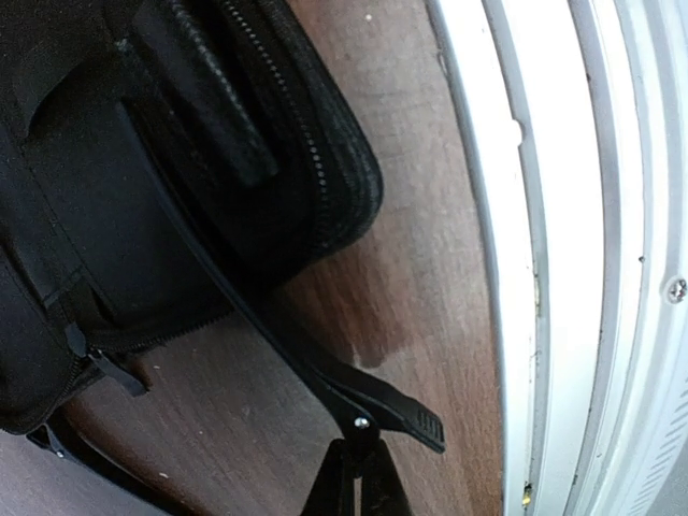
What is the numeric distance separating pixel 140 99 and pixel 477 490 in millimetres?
200

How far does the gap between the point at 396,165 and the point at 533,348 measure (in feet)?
0.26

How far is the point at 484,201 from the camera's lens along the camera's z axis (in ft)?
0.31

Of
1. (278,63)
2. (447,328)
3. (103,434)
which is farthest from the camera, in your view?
(103,434)

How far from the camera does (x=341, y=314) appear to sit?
107 mm

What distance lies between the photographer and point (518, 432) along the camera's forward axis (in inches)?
5.14

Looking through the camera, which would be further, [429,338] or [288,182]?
[429,338]

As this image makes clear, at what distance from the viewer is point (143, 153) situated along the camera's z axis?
2.92 inches

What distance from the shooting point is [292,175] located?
7.9cm

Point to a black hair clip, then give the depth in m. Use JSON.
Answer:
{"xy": [382, 406], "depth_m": 0.086}

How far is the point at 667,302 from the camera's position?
10.8cm

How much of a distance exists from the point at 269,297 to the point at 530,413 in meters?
0.11

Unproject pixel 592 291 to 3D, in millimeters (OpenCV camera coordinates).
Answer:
(82, 8, 106)

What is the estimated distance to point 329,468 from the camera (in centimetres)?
7.6

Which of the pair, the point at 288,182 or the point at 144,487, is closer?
the point at 288,182

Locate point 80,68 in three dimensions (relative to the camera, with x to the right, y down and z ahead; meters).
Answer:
(-0.072, -0.053, 0.067)

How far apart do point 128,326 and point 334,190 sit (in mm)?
76

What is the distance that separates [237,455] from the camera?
13.2cm
